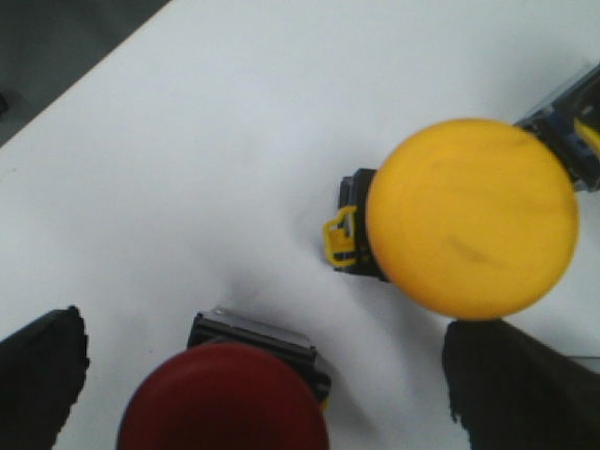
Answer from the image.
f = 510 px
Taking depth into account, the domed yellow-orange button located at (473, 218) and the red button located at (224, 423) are 5.8 cm apart.
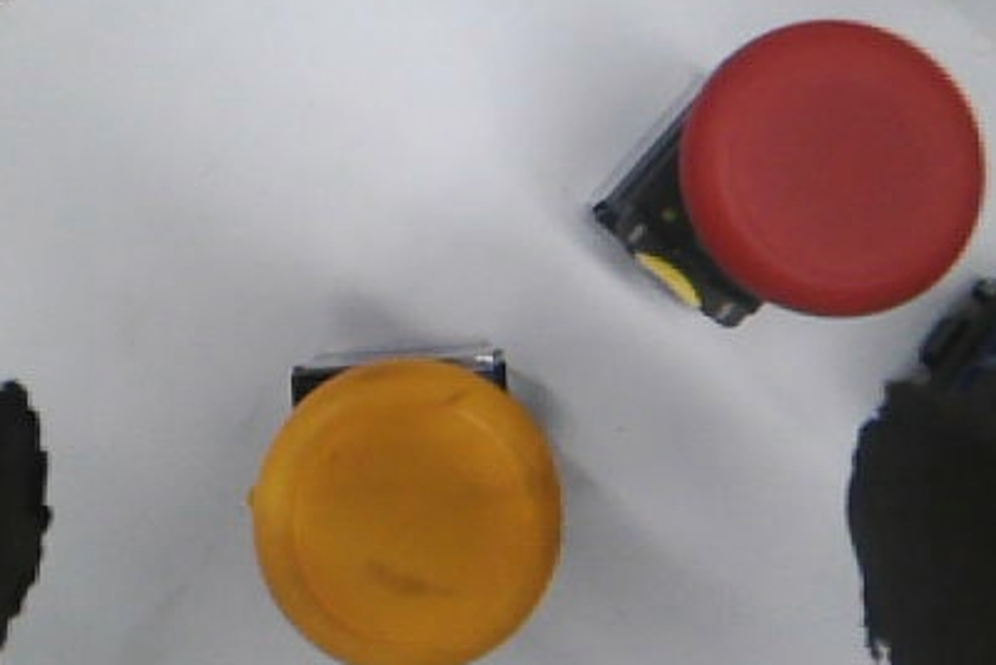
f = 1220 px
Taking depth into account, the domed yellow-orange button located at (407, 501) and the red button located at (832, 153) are 6.8 cm apart.
